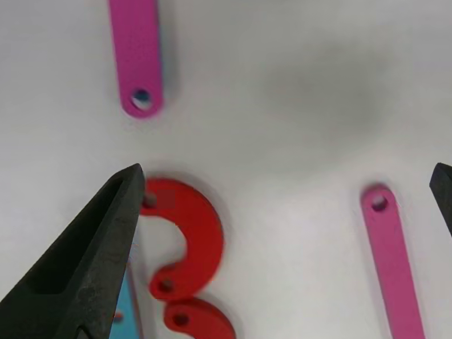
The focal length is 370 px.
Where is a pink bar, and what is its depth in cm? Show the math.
Pixel: (395, 280)
Endpoints: (379, 284), (412, 276)
Size in the image = √((412 - 379)² + (284 - 276)²) = 34 px
Physical size ≈ 1.8 cm
Depth = focal length · physical size / size in the image = 370 · 1.8 / 34 = 19.6 cm
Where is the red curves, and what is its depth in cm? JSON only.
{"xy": [190, 234], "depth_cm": 19.4}
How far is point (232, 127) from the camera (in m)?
0.19
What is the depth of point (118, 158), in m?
0.19
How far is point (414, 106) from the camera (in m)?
0.19
